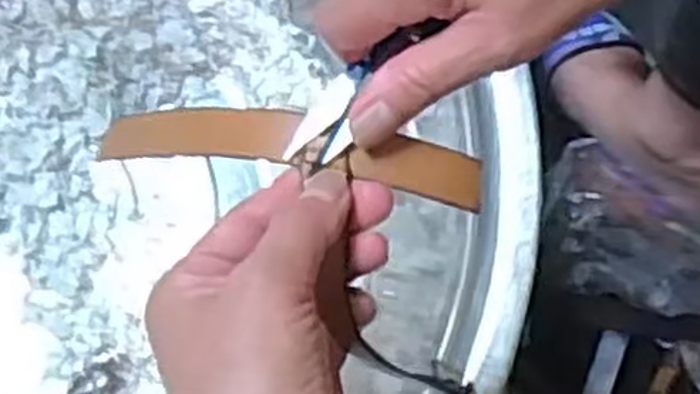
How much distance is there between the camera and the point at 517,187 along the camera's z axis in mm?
586

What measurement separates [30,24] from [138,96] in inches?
4.17

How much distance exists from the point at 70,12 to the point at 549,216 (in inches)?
16.00

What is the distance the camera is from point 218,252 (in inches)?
12.84

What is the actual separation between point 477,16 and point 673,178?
1.375 ft

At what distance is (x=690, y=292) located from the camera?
0.631m

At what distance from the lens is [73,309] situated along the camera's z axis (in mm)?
728

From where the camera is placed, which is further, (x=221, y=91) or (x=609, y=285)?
(x=221, y=91)

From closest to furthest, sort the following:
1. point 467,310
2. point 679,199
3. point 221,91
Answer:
point 467,310, point 679,199, point 221,91

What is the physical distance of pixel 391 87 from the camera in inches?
12.86

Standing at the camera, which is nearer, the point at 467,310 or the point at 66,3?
the point at 467,310

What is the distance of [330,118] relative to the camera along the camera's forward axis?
345 mm

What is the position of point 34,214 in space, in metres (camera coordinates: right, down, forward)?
(-0.235, 0.013, 0.744)

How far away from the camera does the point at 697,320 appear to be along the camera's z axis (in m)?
0.621

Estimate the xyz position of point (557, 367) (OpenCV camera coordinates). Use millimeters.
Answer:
(124, 103, 622)

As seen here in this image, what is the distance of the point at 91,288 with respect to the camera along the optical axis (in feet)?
2.393

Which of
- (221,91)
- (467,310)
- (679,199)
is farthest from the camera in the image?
(221,91)

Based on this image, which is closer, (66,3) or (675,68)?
(675,68)

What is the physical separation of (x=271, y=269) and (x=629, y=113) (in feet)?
1.486

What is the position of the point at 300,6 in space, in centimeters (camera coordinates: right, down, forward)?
(-3.8, -14.6, 76.9)

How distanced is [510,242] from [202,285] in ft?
0.988

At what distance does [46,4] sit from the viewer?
77.4cm

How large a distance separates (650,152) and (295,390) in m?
0.467
